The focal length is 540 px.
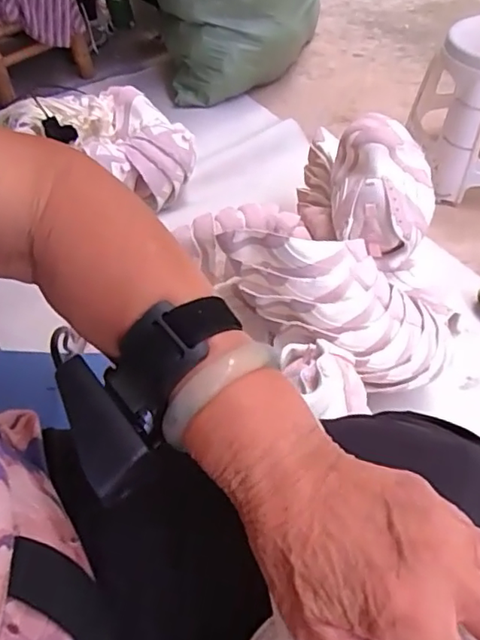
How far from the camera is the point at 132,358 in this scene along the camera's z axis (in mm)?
277

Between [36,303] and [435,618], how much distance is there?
0.88m

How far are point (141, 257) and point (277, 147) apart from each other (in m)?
1.04

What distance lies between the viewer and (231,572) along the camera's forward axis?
35.9 centimetres

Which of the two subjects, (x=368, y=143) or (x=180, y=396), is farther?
(x=368, y=143)

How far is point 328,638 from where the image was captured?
234 mm

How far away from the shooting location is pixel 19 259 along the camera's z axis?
294 mm

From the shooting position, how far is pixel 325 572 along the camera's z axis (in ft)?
0.76

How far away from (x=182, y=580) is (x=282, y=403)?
0.496ft

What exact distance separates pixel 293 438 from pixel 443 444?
0.13m

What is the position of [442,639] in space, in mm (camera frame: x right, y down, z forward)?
(71, 108, 220)

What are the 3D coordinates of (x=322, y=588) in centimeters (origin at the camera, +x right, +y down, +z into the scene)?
(3.1, 9.7, 23.1)

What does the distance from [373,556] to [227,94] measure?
1.31 m

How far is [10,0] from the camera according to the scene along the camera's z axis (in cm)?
120.6

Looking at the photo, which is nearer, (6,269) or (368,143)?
(6,269)

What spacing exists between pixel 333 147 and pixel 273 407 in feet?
2.67

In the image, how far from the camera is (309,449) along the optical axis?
0.841ft

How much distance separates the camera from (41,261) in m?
0.29

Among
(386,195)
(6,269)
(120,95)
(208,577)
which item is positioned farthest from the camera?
(120,95)

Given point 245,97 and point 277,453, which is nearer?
point 277,453

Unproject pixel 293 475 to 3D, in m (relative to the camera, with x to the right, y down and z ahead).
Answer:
(0.022, 0.061, 0.245)

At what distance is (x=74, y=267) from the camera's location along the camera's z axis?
280 mm

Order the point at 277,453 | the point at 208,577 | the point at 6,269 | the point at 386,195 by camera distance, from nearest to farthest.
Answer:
the point at 277,453 → the point at 6,269 → the point at 208,577 → the point at 386,195
